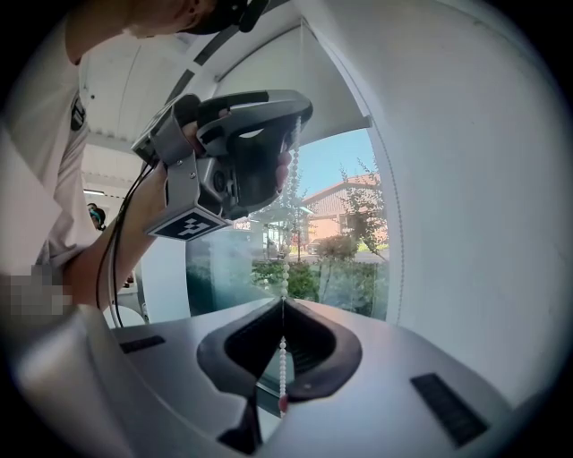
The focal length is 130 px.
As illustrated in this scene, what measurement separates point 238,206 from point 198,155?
2.50 inches

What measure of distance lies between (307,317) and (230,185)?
13.2 centimetres

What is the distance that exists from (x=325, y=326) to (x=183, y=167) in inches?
6.34

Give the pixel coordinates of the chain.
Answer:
[283, 359]

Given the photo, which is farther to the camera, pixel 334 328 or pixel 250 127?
pixel 250 127

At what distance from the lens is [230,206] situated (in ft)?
0.428

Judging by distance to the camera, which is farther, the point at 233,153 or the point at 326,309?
the point at 233,153

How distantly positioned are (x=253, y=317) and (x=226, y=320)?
0.017m

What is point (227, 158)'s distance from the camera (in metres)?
0.122

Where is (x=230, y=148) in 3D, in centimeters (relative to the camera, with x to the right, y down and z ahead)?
(-5.7, -8.4, 11.8)

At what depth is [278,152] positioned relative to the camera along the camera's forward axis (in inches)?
4.78

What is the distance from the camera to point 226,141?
4.25 inches

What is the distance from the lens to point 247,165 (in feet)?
0.415

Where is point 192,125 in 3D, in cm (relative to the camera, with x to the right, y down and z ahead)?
(-9.0, -10.0, 9.2)

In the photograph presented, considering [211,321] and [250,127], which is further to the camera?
[250,127]

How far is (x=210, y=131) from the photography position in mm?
94

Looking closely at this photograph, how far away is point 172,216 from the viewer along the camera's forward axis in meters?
0.094

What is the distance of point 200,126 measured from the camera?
92 millimetres
